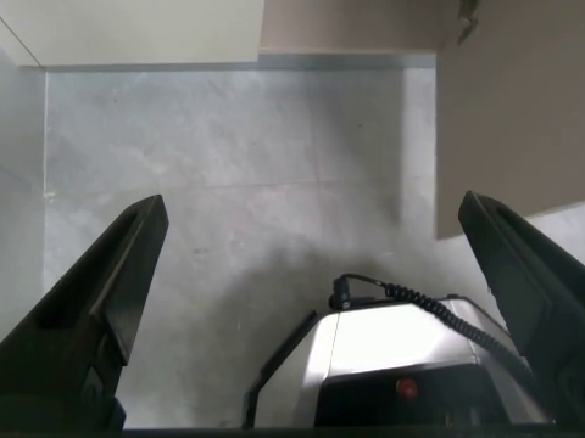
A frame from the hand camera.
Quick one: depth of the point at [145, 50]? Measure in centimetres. 69.9 centimeters
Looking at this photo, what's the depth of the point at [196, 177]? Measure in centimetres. 81.8 centimeters
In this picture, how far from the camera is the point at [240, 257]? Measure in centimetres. 80.9 centimeters
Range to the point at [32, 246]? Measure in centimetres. 70.5 centimeters
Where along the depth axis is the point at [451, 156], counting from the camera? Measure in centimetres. 73.7 centimeters
